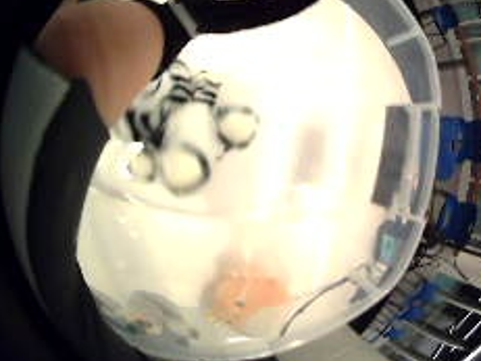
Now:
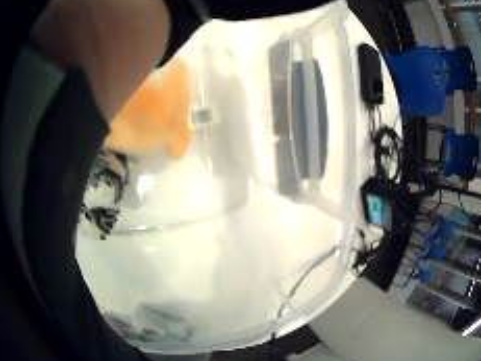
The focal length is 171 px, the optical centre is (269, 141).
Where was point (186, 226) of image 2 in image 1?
[251, 227]
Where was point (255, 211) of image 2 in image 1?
[311, 226]
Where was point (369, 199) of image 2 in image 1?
[384, 237]
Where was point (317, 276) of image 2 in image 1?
[325, 300]
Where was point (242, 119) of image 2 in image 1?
[327, 146]
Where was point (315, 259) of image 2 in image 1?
[331, 283]
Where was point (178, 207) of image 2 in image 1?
[252, 207]
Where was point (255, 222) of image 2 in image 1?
[307, 235]
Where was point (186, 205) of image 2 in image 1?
[261, 207]
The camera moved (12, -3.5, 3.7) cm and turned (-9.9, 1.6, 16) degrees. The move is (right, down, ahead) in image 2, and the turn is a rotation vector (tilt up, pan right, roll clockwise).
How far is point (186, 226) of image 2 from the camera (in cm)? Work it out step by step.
In image 1: (251, 227)
Lens distortion: too large to triangulate
Depth by eye: about 21.2 cm
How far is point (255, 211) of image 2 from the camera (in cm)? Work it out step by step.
In image 1: (311, 226)
Lens distortion: too large to triangulate
Depth by eye: about 25.6 cm
